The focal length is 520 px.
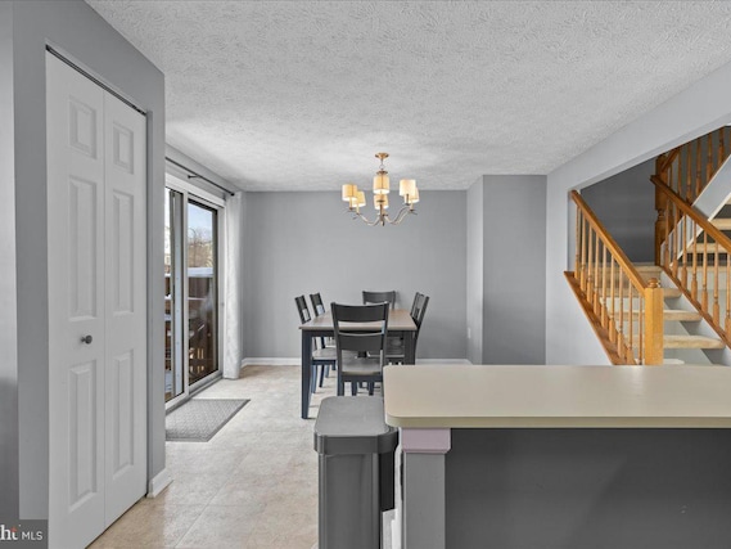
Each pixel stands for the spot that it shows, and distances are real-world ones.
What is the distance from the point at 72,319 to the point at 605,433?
195 centimetres

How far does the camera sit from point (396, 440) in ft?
4.93

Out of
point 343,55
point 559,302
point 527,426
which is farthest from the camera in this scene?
point 559,302

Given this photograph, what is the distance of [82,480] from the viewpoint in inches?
83.4

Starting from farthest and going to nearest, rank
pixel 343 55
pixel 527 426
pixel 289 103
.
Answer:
pixel 289 103 → pixel 343 55 → pixel 527 426

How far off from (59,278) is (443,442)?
5.12 feet

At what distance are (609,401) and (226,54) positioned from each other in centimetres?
224

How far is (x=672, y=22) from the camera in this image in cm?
217

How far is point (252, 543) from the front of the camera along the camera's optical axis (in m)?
2.26

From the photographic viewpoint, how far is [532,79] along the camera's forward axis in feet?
9.32

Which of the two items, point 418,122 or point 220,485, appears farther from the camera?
point 418,122

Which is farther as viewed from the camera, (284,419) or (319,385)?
(319,385)

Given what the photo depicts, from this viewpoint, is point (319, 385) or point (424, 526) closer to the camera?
point (424, 526)

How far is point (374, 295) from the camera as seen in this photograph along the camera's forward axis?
623 centimetres

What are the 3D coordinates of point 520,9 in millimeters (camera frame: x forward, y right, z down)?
(2086, 630, -1071)

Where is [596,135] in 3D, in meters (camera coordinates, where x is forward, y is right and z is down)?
(3.96, 1.78, -1.07)

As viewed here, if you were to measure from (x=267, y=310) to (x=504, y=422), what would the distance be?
5.60 meters

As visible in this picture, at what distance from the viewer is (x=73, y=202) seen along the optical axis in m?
2.06

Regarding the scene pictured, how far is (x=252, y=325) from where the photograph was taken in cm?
662

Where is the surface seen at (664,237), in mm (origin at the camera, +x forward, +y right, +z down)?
(4885, 2845, -354)

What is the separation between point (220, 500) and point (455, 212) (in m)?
4.68

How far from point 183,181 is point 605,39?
3688 mm

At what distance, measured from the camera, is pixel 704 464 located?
1.46 meters
